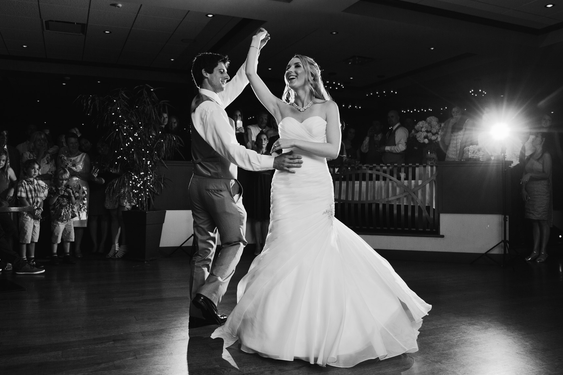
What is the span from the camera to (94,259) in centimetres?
658

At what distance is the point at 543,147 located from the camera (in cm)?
692

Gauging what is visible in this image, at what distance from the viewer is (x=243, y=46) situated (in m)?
8.83

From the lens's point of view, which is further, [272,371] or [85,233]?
[85,233]

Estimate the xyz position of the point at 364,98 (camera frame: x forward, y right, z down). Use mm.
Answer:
(13501, 2212, -2361)

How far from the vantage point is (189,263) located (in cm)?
639

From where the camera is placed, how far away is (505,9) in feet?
24.7

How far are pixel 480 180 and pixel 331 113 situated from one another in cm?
427

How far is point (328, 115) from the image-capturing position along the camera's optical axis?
3.01 m

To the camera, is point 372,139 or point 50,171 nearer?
point 50,171

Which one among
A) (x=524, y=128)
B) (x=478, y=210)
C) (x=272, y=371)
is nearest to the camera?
(x=272, y=371)

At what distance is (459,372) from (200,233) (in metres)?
1.73

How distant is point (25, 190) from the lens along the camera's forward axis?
5.70m

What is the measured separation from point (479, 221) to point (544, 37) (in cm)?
401

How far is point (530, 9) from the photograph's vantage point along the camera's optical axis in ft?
24.6

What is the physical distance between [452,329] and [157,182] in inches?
174

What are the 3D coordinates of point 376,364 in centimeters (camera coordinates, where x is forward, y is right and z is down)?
(266, 49, 92)

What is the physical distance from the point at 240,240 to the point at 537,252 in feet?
16.8

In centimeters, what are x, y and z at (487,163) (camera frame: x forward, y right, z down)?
(658, 266, -31)

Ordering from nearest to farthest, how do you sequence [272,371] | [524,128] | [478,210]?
[272,371] → [478,210] → [524,128]

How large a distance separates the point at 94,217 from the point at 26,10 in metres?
3.28

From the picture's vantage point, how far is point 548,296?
4.46 meters

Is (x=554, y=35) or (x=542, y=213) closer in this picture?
(x=542, y=213)
